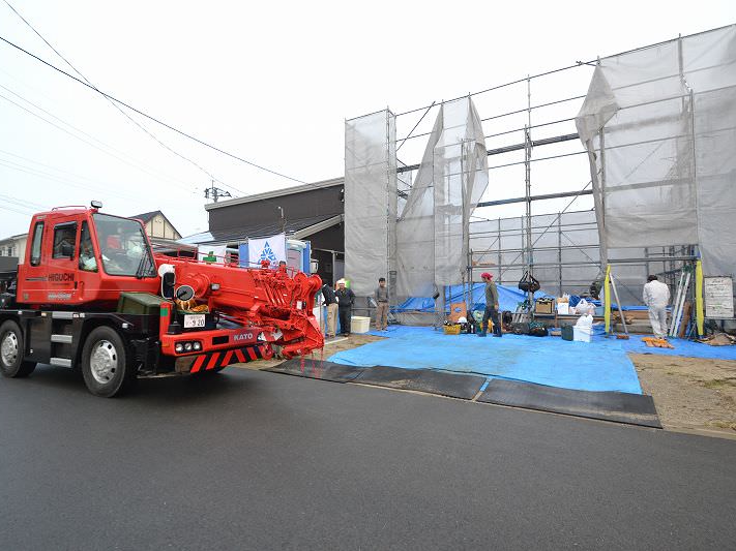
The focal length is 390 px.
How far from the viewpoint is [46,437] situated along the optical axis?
3.86m

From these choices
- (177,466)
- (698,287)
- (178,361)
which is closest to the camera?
(177,466)

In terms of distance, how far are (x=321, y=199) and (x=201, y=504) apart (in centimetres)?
1704

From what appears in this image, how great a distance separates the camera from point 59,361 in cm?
585

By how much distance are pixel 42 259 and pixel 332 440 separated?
5.70 meters

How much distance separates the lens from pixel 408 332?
12.4 m

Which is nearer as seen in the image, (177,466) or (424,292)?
(177,466)

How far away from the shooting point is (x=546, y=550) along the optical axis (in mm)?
2173

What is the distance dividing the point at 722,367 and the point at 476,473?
258 inches

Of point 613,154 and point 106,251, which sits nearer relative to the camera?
point 106,251

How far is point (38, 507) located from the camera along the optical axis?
2635 mm

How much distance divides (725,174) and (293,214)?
1622cm

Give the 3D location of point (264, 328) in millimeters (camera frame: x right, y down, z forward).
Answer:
(-1466, 748, 5495)

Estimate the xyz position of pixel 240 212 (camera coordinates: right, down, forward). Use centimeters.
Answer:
(-719, -357, 2192)

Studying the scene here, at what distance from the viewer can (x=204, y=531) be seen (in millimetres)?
2358

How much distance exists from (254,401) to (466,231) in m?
9.88

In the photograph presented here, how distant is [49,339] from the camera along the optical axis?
19.7 feet

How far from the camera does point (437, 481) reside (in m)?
2.99

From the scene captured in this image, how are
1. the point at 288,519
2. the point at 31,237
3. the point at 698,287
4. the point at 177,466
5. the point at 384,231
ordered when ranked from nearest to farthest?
the point at 288,519 → the point at 177,466 → the point at 31,237 → the point at 698,287 → the point at 384,231

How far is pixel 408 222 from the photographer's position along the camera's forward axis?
14373 mm

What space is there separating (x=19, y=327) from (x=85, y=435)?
4.09 metres

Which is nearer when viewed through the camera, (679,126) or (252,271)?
(252,271)

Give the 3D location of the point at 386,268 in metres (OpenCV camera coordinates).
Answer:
(0.67, -0.26, 13.72)
